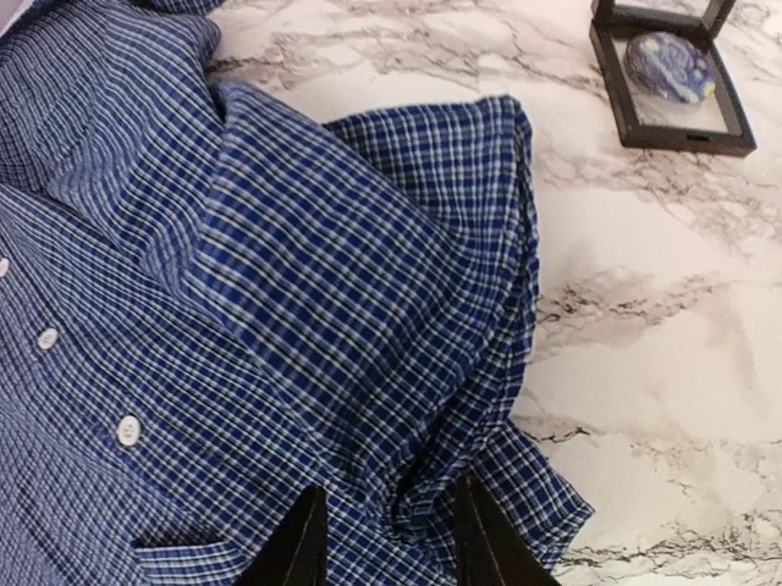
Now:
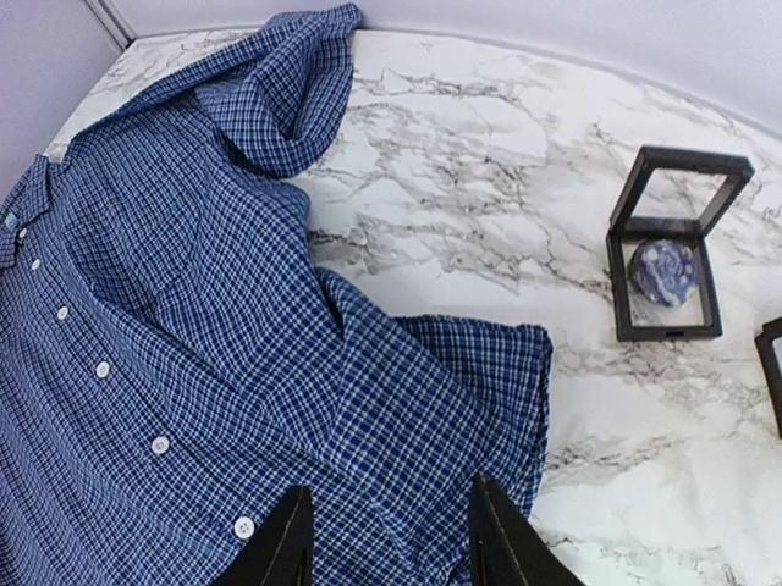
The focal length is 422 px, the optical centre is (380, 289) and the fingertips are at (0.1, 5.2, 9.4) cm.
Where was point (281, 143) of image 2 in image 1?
out of view
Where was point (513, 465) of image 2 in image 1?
[490, 304]
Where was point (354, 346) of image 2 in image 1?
[235, 132]
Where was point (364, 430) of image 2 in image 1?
[240, 239]
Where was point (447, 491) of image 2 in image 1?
[386, 347]
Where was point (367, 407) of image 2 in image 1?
[244, 207]
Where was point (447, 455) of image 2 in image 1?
[381, 288]
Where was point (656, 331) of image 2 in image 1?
[673, 134]
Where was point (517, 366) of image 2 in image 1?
[482, 159]
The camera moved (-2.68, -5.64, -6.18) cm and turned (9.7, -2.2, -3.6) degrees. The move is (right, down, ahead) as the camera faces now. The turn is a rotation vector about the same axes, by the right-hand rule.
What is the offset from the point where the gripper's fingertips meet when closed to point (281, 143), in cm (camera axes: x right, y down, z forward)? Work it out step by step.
Match in image 1: out of view, so can't triangulate
Estimated depth ≈ 27.6 cm
Right of the camera ≈ -6.9 cm
Down from the camera ≈ -10.2 cm
From the fingertips = (right, down, depth) − fingertips = (-6.9, -10.2, 27.6) − (0.1, 5.2, 9.4) = (-7.0, -15.4, 18.2) cm
Is that point where the fingertips would close? no
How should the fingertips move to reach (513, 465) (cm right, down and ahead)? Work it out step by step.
Match in image 1: (490, 304)
Lens distortion: too large to triangulate
Estimated depth ≈ 19.1 cm
Right of the camera ≈ 6.6 cm
Down from the camera ≈ 8.8 cm
From the fingertips = (right, down, depth) − fingertips = (6.6, 8.8, 19.1) − (0.1, 5.2, 9.4) = (6.5, 3.6, 9.7) cm
Is that point where the fingertips would close? no
